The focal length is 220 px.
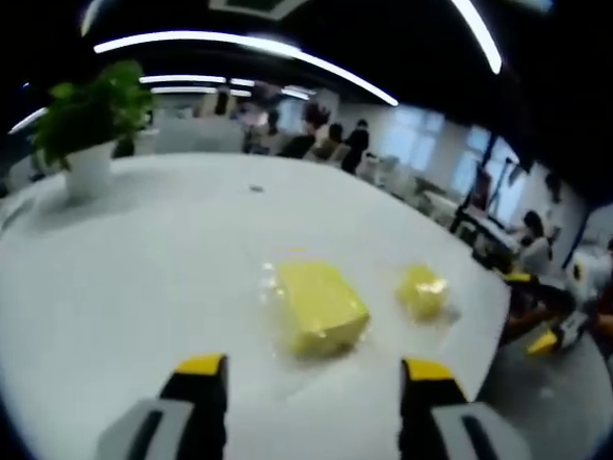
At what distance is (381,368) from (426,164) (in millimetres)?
4813

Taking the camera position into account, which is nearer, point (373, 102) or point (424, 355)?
point (424, 355)

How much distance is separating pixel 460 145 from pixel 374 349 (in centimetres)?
475.9

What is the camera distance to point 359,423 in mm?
118

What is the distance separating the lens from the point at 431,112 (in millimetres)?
3738

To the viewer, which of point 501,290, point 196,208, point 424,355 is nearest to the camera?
point 424,355

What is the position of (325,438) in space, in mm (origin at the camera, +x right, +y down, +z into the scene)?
(12, 149, 103)

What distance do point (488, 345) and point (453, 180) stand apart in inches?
174.10

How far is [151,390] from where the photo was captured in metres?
0.098

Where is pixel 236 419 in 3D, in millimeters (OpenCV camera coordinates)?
(-52, 131, 104)

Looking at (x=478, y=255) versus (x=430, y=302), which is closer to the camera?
(x=430, y=302)

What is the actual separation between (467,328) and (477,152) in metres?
4.502

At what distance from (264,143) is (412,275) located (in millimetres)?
2731

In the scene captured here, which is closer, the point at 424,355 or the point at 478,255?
the point at 424,355

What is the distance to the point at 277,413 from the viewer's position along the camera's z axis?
0.382 feet

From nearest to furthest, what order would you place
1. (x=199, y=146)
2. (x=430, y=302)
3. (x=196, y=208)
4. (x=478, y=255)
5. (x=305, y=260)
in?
(x=430, y=302) < (x=305, y=260) < (x=196, y=208) < (x=478, y=255) < (x=199, y=146)

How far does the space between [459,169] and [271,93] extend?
12.074ft

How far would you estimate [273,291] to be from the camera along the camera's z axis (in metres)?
0.238

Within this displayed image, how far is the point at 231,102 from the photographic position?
2212 mm

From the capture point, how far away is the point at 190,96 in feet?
13.614

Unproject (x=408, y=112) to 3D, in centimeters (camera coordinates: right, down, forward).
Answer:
(230.9, -282.5, 417.8)

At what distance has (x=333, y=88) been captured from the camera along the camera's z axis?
199.38 inches

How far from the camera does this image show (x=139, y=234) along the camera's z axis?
26.0 cm
